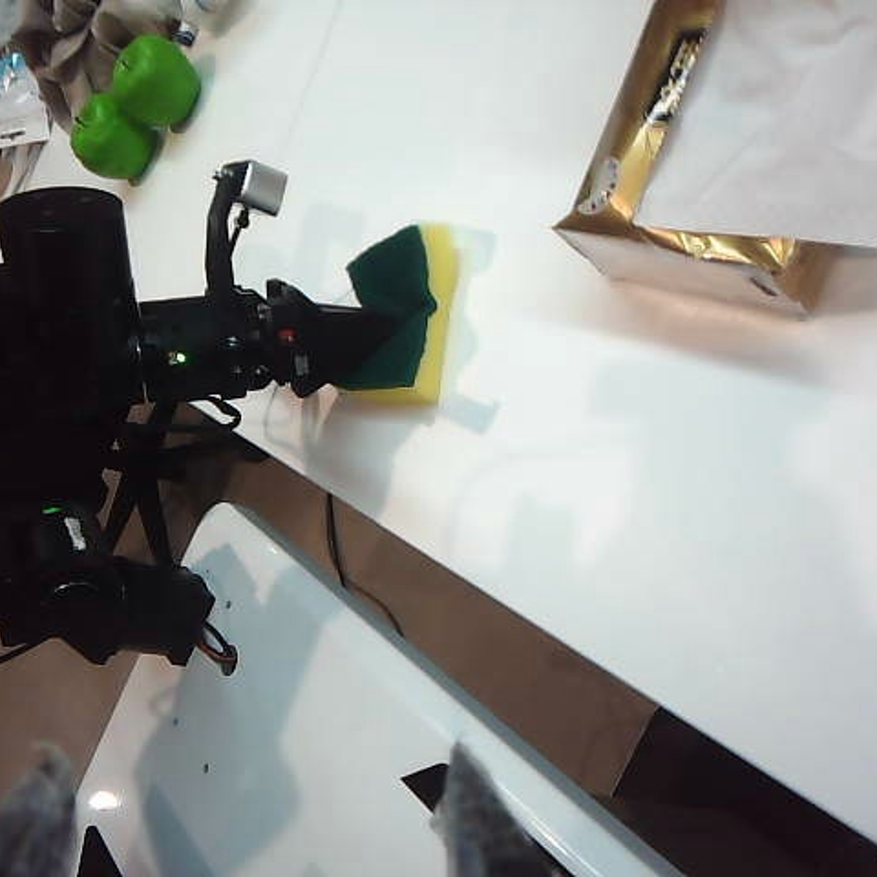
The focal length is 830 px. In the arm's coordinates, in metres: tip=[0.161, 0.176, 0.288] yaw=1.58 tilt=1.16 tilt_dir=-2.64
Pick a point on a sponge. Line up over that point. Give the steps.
Sponge: pixel (406, 311)
Going straight down, the gripper lands: right of the image
Error right in the image ≈ -0.209 m
Error up in the image ≈ 0.254 m
Image right, in the arm's axes = (cos(yaw), sin(yaw)) = (cos(1.58), sin(1.58)) = (-0.009, 1.000)
Image up, in the arm's axes = (-sin(yaw), cos(yaw)) = (-1.000, -0.009)
Move = error right × image right + error up × image up = -0.209 × (-0.009, 1.000) + 0.254 × (-1.000, -0.009) = (-0.252, -0.211) m
New position = tip + move = (0.161, 0.176) + (-0.252, -0.211) = (-0.091, -0.035) m
Distance to move = √((-0.252)² + (-0.211)²) = 0.329 m
Lined up to begin with (within 0.02 m)? 0.329 ≥ 0.02, so no
